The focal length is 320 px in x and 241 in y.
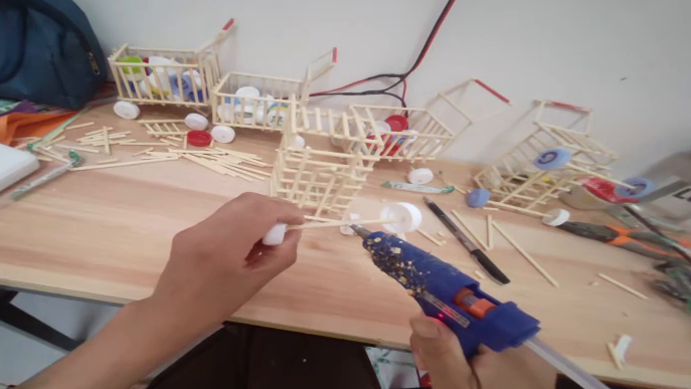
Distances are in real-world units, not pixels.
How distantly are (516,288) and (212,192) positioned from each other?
363mm

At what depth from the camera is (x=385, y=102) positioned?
1.633 feet

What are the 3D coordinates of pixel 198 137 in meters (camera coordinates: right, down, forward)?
(-0.200, -0.104, 0.411)

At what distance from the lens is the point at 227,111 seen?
39.9 centimetres

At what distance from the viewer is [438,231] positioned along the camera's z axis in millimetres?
425

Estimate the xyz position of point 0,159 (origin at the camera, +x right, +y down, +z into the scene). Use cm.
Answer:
(-33.2, -4.8, 25.0)

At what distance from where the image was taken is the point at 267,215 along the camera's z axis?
0.172m

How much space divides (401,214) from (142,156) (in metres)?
0.311

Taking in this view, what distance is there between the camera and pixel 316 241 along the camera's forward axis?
1.118 feet

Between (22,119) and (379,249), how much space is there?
409 millimetres

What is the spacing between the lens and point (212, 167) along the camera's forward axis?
1.240ft

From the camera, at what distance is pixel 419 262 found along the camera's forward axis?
0.617 ft

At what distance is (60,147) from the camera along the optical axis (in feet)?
1.041

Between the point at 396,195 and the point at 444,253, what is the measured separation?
11.5 cm

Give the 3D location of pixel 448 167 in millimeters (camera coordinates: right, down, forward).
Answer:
(157, -54, 561)

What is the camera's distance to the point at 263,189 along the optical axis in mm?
381

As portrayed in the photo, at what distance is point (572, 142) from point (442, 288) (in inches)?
14.32
